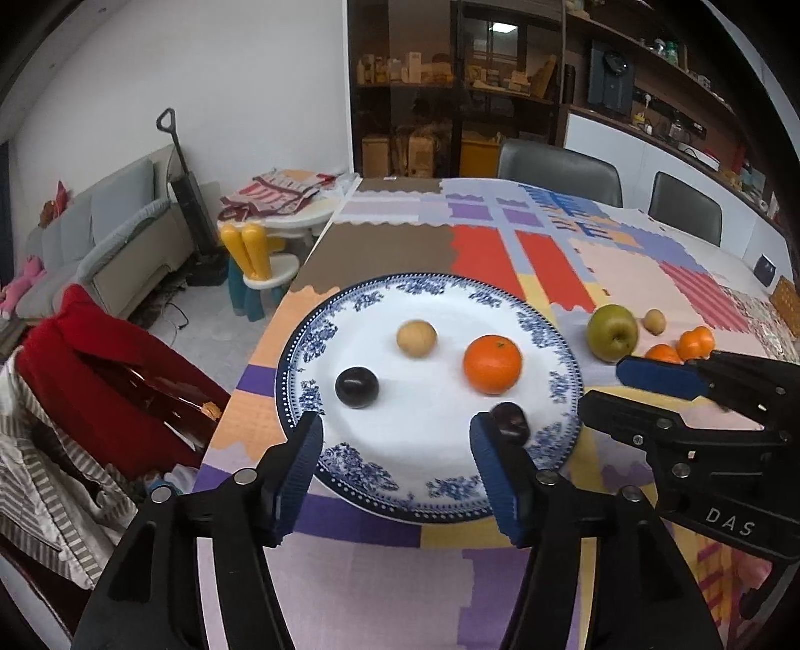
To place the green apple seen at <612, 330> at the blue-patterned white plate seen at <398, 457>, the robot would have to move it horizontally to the left in the image.
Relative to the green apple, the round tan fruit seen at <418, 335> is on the left in the image.
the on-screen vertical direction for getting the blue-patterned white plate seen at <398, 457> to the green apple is up
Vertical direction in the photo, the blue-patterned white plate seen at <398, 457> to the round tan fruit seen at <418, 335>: up.
